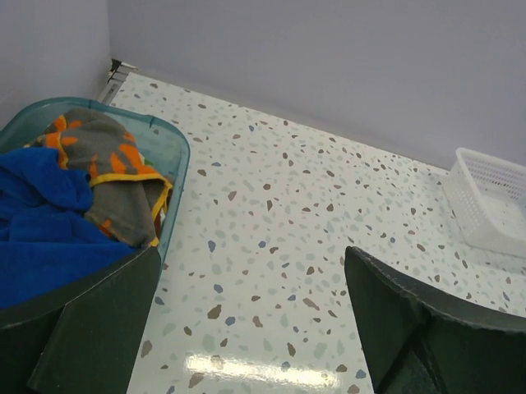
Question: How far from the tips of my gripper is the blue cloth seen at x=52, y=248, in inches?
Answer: 11.4 in in a straight line.

